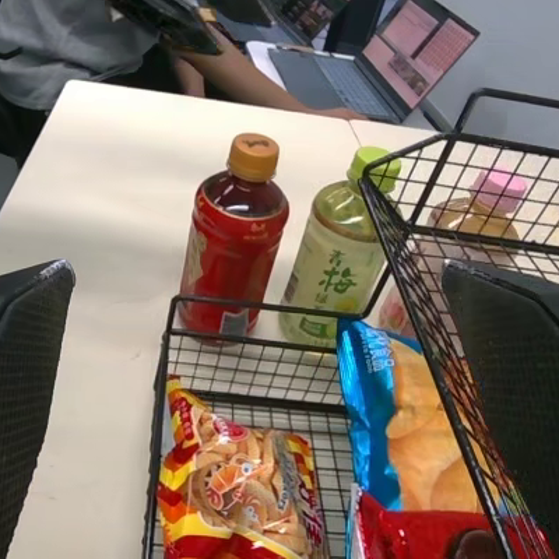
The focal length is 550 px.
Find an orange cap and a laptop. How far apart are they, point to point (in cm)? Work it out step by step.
Orange cap: pixel (255, 153), depth ≈ 31.8 cm
Laptop: pixel (419, 41), depth ≈ 114.7 cm
Gap in the image plane ≈ 53.0 cm
Depth gap = 114.7 - 31.8 = 82.9 cm
Distance = sqrt(gap in the image plane^2 + depth gap^2) = sqrt(53.0^2 + 82.9^2) = 98.4 cm
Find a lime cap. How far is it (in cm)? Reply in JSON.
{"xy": [386, 175], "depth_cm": 26.4}
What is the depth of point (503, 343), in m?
0.083
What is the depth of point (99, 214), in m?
0.493
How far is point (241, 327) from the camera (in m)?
0.376
